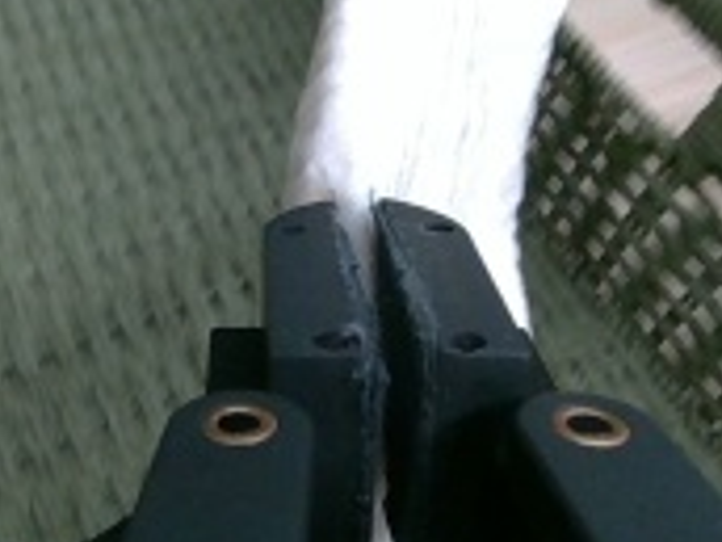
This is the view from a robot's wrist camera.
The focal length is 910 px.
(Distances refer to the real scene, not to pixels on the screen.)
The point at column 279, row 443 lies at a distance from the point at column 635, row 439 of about 0.028 m.
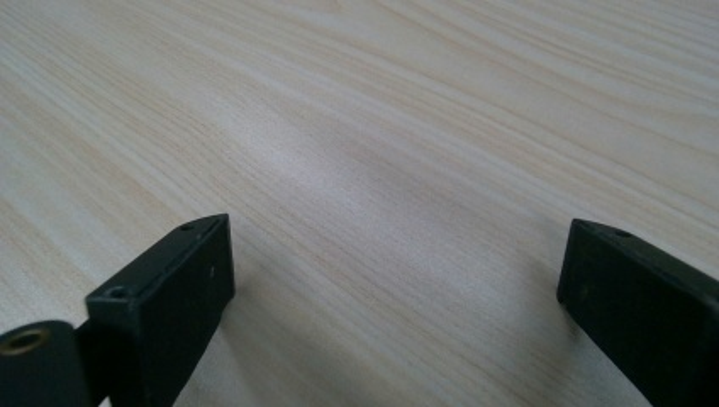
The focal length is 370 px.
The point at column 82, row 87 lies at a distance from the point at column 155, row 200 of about 0.061 m.
